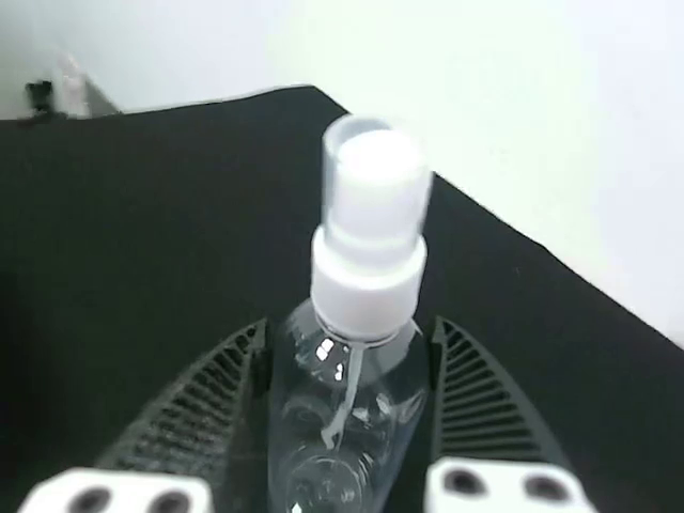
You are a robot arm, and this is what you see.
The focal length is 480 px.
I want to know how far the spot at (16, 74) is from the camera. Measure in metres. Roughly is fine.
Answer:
1.24 m
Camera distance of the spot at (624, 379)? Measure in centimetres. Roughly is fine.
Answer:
27 cm
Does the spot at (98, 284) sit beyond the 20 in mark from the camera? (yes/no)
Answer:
no
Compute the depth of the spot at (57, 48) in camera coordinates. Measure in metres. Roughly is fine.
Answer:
0.98 m
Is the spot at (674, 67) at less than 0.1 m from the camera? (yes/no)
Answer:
no
